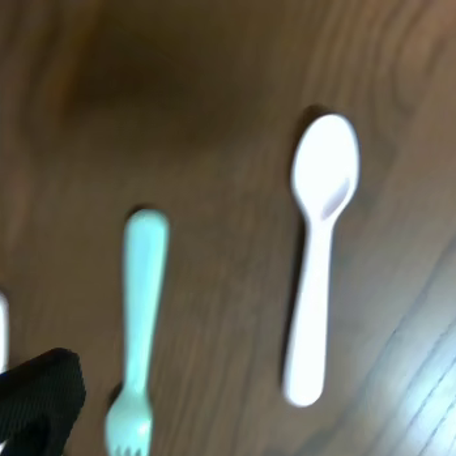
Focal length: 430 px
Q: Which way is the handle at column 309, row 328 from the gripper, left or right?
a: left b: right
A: b
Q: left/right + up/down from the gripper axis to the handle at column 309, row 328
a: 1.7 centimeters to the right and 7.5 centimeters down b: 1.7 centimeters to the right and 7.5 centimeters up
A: a
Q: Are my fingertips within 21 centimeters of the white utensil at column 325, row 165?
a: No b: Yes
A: b
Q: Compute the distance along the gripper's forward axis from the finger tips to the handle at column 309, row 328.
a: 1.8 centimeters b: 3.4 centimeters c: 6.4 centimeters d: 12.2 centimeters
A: d
